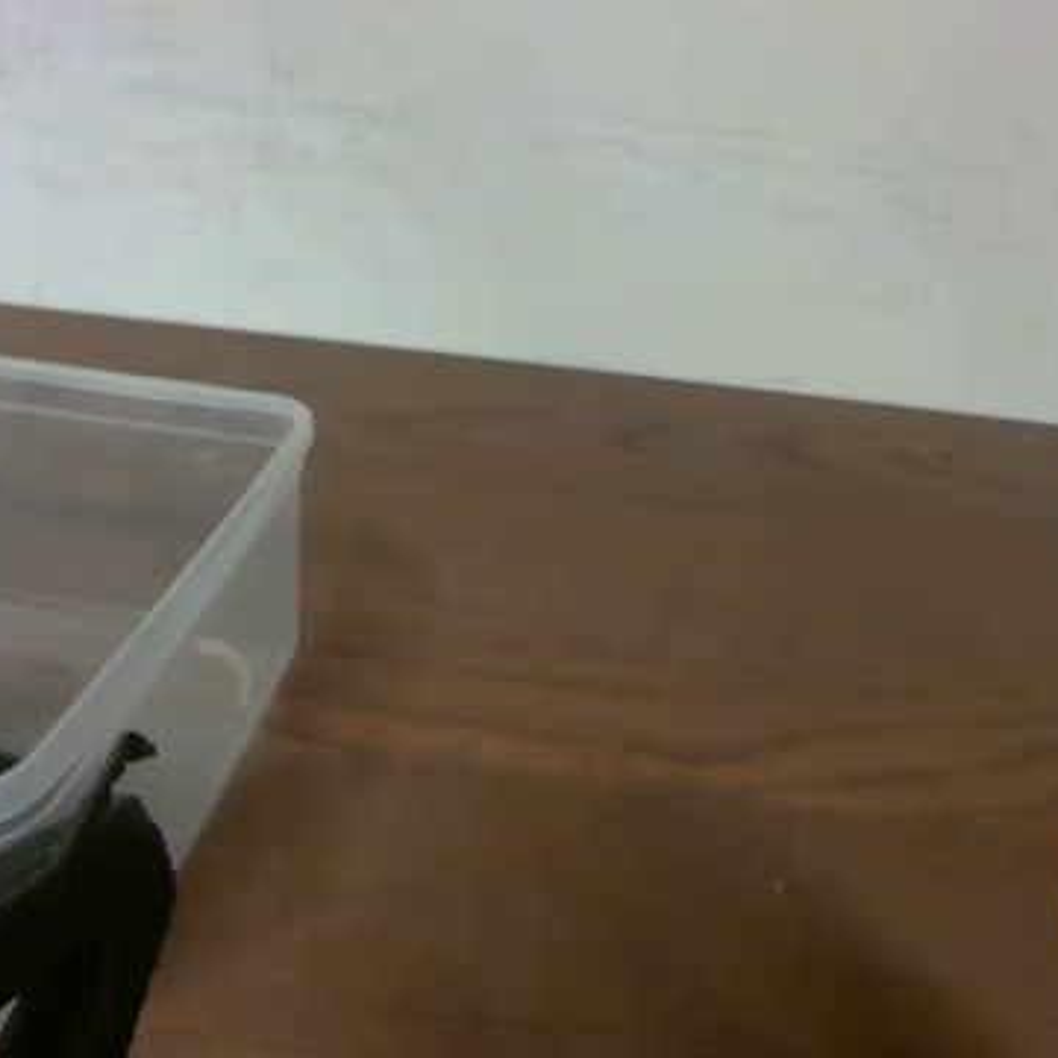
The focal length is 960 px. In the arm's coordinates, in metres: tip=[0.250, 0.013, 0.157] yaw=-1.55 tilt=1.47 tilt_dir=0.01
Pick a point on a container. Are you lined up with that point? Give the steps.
Container: at (45, 501)
Where the gripper would land, going straight down: below the picture
Error right in the picture ≈ -0.197 m
Error up in the picture ≈ 0.231 m
Picture right, in the arm's axes = (cos(yaw), sin(yaw)) = (cos(-1.55), sin(-1.55)) = (0.021, -1.000)
Picture up, in the arm's axes = (-sin(yaw), cos(yaw)) = (1.000, 0.021)
Move = error right * picture right + error up * picture up = -0.197 * (0.021, -1.000) + 0.231 * (1.000, 0.021) = (0.227, 0.202) m
Target = tip + move = (0.250, 0.013) + (0.227, 0.202) = (0.477, 0.215) m
Distance to move = sqrt(0.227^2 + 0.202^2) = 0.304 m
Lined up (within 0.02 m)? 0.304 >= 0.02, so no
